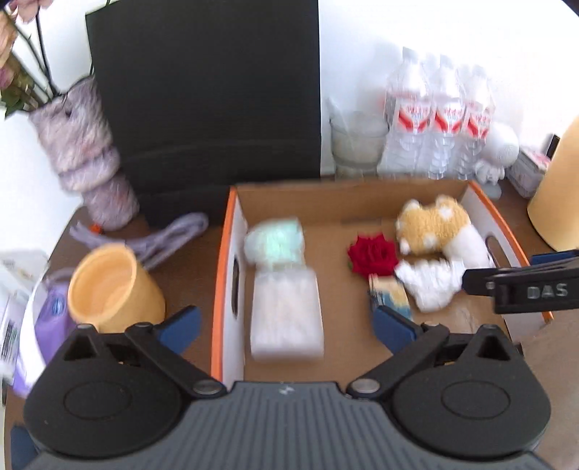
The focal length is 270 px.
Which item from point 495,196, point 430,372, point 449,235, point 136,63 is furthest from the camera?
point 495,196

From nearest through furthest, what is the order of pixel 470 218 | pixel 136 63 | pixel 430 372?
pixel 430 372, pixel 136 63, pixel 470 218

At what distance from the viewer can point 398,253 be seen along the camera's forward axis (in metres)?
0.325

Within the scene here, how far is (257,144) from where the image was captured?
0.958ft

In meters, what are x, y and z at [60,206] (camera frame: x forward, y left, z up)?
(0.451, 0.513, 0.082)

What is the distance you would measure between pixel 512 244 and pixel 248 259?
316 millimetres

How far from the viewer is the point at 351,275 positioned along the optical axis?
0.310 m

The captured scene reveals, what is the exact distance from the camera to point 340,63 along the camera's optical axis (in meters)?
0.315

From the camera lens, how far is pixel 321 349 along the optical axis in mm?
226

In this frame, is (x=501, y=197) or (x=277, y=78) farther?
(x=501, y=197)

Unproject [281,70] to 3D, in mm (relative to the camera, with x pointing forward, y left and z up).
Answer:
(226, 5, 168)

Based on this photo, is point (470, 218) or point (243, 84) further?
point (470, 218)

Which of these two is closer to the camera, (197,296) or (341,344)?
(341,344)

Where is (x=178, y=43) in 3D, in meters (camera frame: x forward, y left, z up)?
(0.201, 0.109, 0.199)

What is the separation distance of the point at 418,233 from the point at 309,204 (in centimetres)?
13.9

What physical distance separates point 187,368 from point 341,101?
15.73 inches

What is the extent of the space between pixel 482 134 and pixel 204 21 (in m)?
0.419

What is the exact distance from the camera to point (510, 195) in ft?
1.311

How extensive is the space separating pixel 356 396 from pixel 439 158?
1.392ft

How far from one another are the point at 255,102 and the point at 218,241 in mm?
187

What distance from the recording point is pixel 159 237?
324 mm

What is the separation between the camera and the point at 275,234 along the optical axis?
0.915ft

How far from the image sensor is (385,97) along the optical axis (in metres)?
0.348
